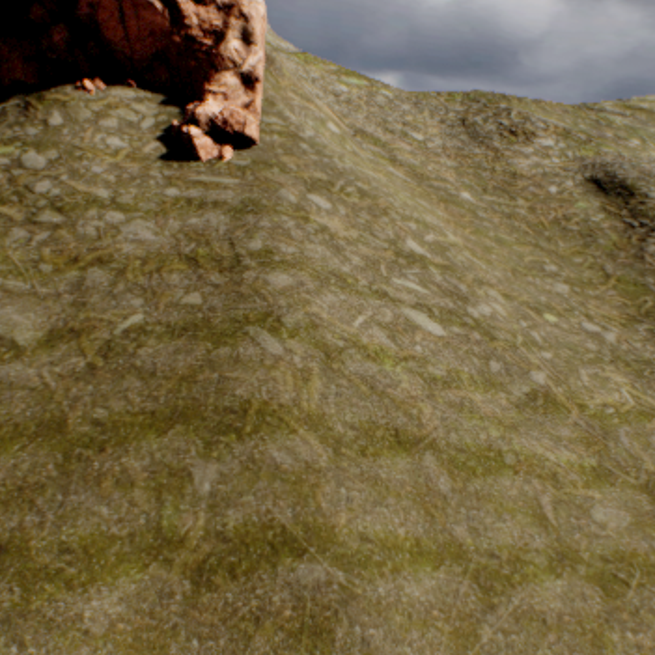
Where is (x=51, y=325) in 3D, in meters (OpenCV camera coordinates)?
(-7.37, 0.02, 16.77)

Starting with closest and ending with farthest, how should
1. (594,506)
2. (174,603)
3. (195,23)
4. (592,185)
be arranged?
(174,603)
(594,506)
(195,23)
(592,185)

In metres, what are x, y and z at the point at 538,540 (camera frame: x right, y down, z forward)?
(5.12, 5.16, 13.73)

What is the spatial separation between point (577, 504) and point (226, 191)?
15.6 m

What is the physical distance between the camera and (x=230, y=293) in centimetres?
1769

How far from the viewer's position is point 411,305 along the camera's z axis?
20120 mm

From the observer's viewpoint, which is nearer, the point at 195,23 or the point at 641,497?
the point at 641,497

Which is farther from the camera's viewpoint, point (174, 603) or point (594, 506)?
point (594, 506)

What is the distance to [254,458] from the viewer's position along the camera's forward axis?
1351cm

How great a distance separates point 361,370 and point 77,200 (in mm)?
11461

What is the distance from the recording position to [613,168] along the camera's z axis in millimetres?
37487

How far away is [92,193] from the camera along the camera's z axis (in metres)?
21.2

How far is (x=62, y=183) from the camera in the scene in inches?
845

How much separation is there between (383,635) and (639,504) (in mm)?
8761

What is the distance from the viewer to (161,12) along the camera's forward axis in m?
26.2

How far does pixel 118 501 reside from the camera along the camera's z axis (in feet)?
41.7

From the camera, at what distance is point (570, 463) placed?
644 inches

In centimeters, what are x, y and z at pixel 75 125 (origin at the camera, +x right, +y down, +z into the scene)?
(-956, -764, 2444)

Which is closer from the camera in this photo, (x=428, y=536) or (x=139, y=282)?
(x=428, y=536)

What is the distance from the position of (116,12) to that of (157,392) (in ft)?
61.1

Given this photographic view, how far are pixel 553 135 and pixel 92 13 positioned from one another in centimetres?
3097

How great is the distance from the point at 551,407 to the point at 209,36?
69.1 feet

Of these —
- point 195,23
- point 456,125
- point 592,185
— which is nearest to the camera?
point 195,23
